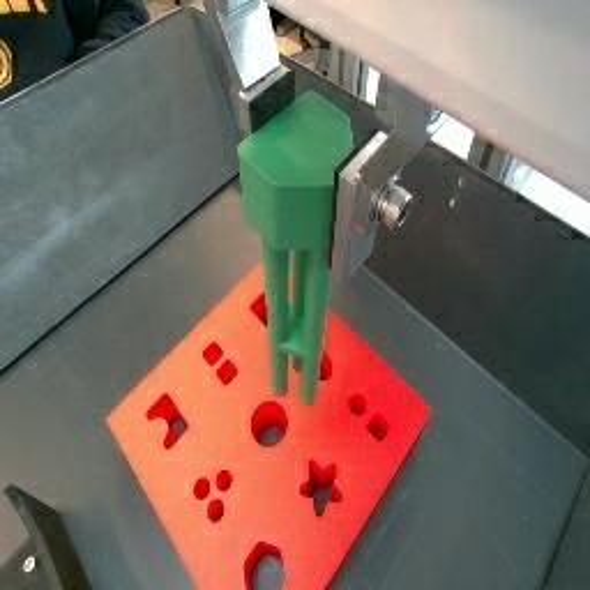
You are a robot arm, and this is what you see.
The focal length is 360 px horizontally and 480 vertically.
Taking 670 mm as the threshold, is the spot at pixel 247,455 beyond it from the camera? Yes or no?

no

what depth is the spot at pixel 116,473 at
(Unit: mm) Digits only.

378

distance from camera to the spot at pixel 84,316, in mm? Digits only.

472

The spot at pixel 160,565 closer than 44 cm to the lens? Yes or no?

yes

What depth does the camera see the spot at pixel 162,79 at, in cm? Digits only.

53.4

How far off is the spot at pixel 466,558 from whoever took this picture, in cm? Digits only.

33.0

